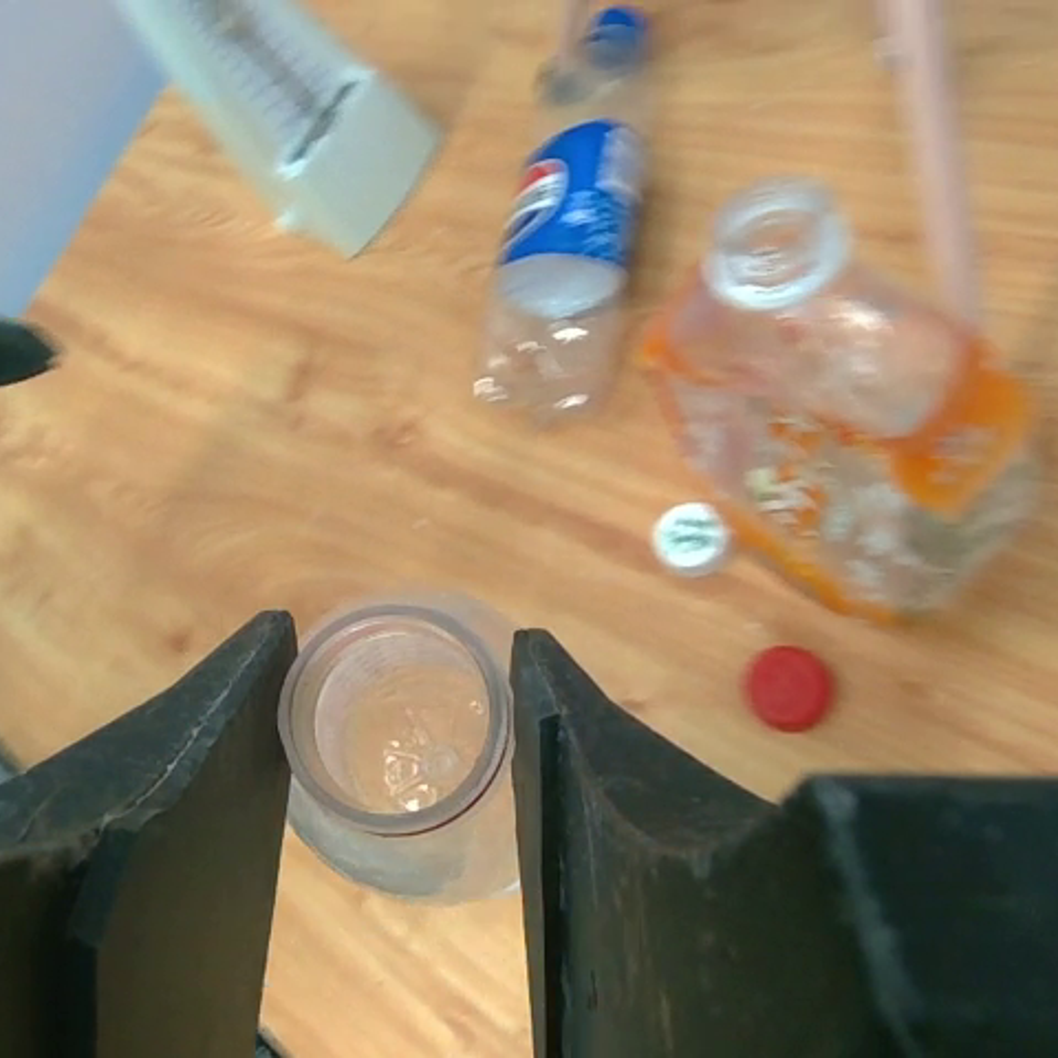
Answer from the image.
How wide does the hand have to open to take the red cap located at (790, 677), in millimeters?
Looks like 30 millimeters.
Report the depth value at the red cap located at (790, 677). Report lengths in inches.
Looks like 14.0 inches.
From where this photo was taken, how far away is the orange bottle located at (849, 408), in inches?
Around 9.5 inches.
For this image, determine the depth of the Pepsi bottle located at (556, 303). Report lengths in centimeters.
It's about 43.1 centimeters away.
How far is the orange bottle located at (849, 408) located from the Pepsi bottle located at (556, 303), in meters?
Around 0.209 meters, point to point.
